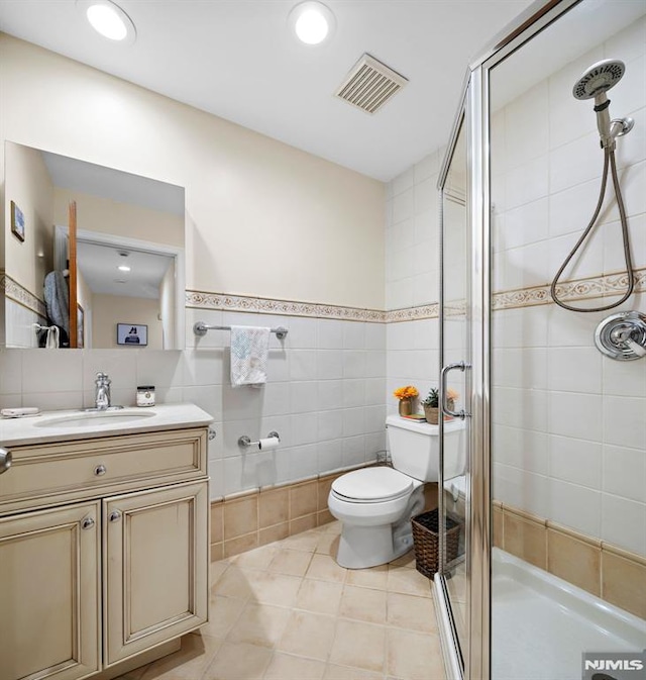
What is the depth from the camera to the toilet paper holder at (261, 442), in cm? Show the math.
Edge pixels: (237, 445), (280, 439)
Physical span parallel to the image plane ≈ 22.7 cm
Span in the image = √((280 − 237)² + (445 − 439)²) = 43 px
Focal length ≈ 340 px
Depth = focal length × physical span / span in the image = 340 × 22.7 / 43 = 179.5 cm
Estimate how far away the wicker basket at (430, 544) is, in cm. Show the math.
Edge pixels: (432, 509), (432, 580)
Physical span parallel to the image plane ≈ 33.8 cm
Span in the image = 580 − 509 = 71 px
Depth = focal length × physical span / span in the image = 340 × 33.8 / 71 = 161.9 cm
